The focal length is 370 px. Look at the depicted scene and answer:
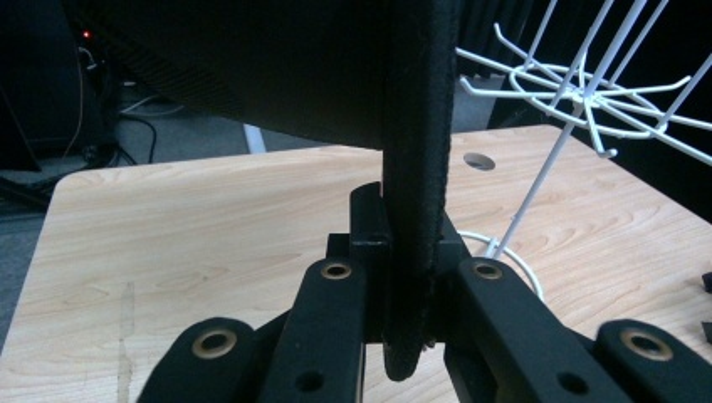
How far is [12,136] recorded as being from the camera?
1084 millimetres

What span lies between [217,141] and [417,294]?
170.1cm

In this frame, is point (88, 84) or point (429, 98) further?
point (88, 84)

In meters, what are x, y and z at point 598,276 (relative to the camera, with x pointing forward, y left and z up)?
(0.404, -0.271, -0.083)

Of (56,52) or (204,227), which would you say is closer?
(204,227)

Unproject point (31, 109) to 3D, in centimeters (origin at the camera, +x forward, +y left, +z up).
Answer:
(116.1, 104.3, 29.5)

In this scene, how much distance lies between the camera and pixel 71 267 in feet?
1.07

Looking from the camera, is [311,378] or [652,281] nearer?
[311,378]

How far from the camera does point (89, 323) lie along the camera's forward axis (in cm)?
28.9

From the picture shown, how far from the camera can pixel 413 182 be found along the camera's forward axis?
0.07 metres

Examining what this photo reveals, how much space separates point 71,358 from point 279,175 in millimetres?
278

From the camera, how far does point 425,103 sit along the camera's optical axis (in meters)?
0.06

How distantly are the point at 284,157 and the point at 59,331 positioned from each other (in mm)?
309

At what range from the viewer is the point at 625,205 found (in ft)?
1.71

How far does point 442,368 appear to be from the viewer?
0.29 meters

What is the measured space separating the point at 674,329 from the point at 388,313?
42.4 cm

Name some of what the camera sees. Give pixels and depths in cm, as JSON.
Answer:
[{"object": "brim", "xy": [415, 168], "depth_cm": 6.9}]

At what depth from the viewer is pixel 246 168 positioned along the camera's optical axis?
18.67 inches
